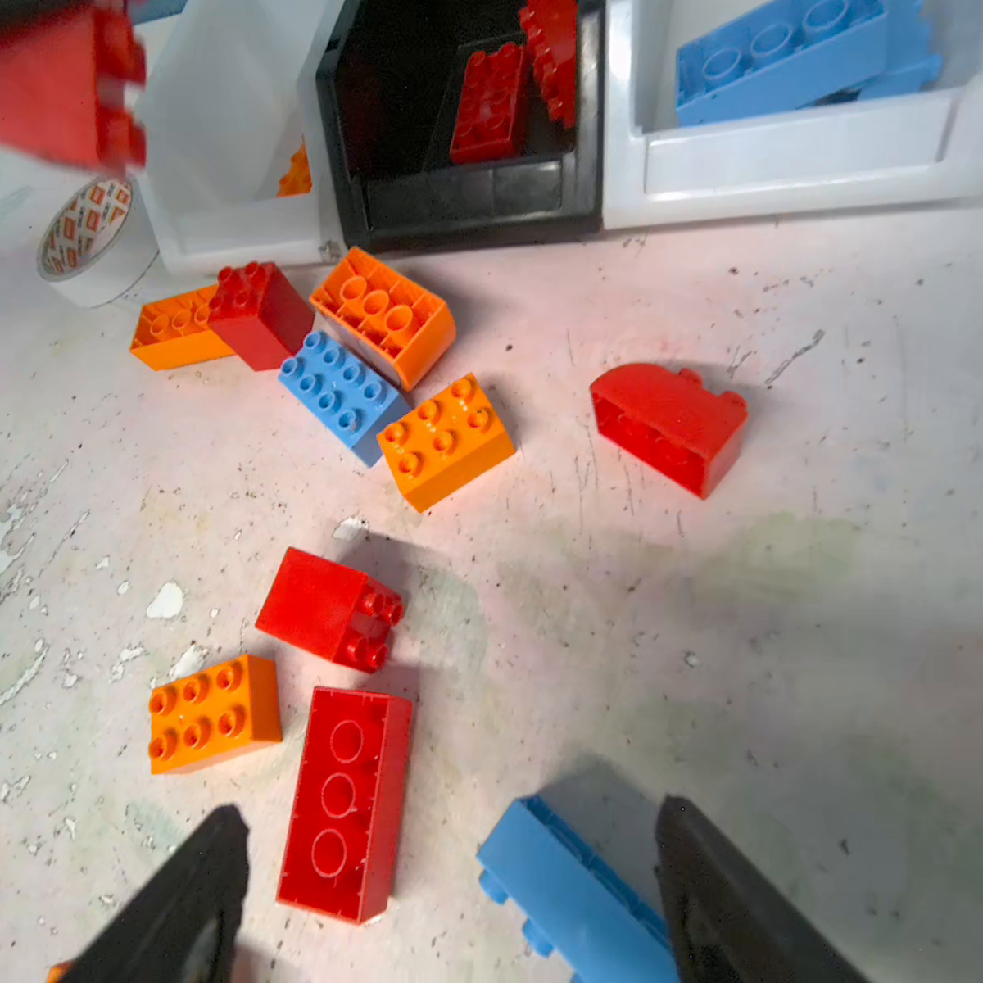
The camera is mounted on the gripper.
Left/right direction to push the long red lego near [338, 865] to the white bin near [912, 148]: right.
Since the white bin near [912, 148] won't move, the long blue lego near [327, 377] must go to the right in the image to meet it.
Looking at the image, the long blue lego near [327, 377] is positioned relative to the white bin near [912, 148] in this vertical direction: down.
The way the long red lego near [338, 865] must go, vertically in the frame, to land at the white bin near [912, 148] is up.
